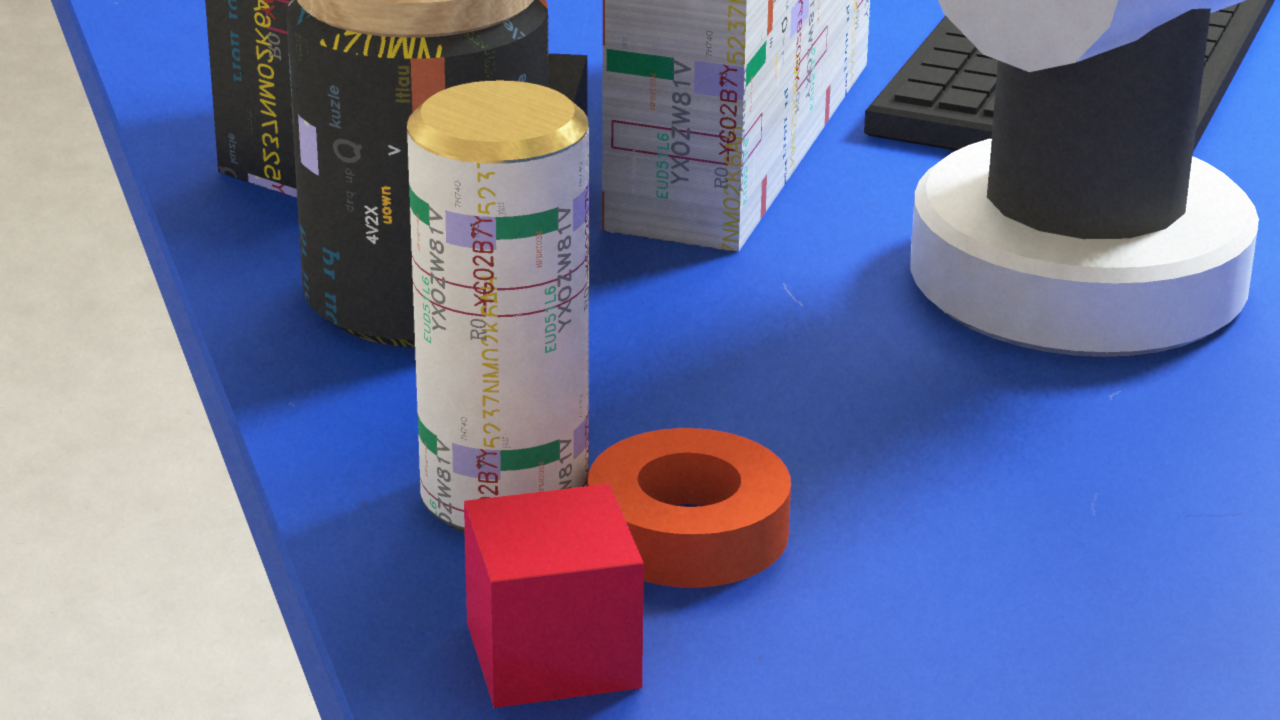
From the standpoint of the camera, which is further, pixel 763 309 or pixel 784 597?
pixel 763 309

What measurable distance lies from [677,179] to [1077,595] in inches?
10.44

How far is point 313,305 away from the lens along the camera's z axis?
3.001 ft

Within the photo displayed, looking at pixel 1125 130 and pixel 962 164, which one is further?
pixel 962 164

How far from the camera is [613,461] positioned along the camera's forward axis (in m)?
0.801

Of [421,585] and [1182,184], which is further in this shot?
[1182,184]

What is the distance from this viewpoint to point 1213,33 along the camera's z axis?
3.700 feet

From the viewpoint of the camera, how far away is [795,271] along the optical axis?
0.959 m

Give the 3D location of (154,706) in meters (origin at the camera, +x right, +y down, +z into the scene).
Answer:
(-0.409, 0.292, 2.169)

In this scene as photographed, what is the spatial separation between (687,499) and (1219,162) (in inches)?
13.61

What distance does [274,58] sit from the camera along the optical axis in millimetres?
985

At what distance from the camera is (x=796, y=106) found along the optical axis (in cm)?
102.2

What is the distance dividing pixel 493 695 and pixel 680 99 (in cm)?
30.5

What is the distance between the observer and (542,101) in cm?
75.8

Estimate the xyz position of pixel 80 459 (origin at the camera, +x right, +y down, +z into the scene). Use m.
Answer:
(-0.548, 0.097, 2.520)

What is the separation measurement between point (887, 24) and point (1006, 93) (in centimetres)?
28.1

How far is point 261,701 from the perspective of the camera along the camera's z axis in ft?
7.141
